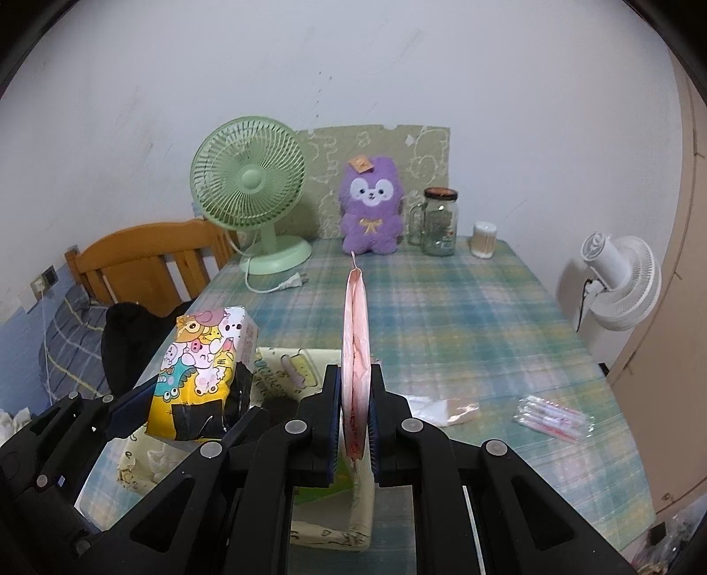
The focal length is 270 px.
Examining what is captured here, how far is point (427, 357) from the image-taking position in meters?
0.34

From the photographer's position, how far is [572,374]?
0.28m

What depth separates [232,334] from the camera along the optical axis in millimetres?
127

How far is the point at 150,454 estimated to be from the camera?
16.0cm

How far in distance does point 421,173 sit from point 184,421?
2.113 ft

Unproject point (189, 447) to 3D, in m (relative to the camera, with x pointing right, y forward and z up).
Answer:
(-0.077, 0.099, -0.068)

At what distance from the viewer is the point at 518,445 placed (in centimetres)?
22.1

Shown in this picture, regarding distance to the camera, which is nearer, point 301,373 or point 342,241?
point 301,373

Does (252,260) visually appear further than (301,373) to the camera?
Yes

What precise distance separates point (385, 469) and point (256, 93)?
0.71 m

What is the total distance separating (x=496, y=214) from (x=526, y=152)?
0.20 m

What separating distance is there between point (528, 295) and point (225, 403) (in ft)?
1.67

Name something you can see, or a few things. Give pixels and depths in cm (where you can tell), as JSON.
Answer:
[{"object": "purple plush", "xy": [371, 208], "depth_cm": 53.7}, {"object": "thin pink packet", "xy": [355, 336], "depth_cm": 10.4}, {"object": "clear wrapped pack", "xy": [553, 416]}, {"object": "checked table", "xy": [464, 319], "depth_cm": 39.6}, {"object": "yellow pack", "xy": [201, 367], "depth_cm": 11.4}, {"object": "white fan", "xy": [619, 283]}]

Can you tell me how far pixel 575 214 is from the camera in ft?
1.85

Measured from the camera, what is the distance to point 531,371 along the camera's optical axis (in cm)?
29.7

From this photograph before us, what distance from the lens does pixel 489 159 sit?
0.53 meters

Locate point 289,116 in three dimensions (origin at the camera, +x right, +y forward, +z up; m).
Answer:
(-0.142, 0.504, 0.433)

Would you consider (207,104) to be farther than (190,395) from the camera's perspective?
Yes
